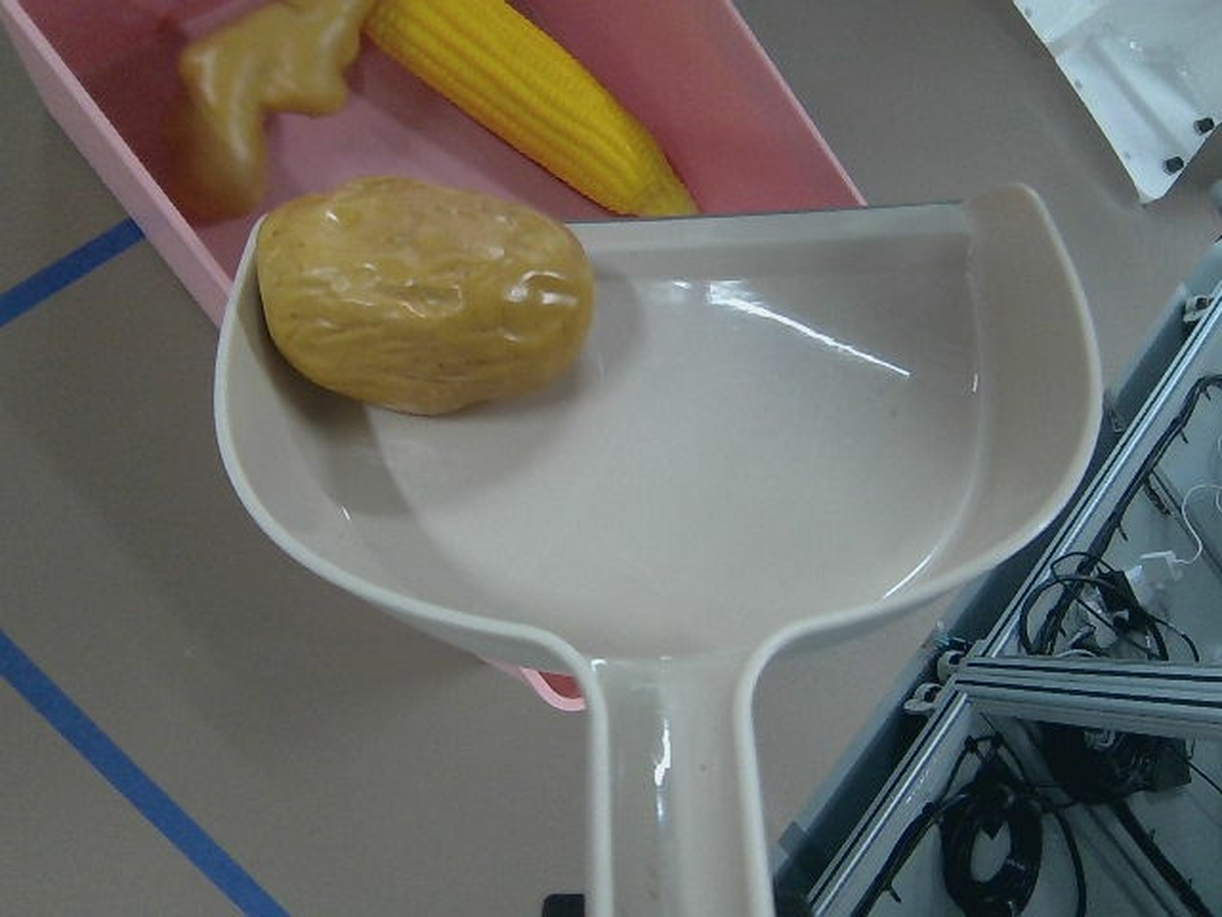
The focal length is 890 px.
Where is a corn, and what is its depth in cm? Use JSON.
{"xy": [472, 48], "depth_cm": 38.5}
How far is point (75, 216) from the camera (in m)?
0.35
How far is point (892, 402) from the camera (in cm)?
25.0
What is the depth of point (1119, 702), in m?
1.23
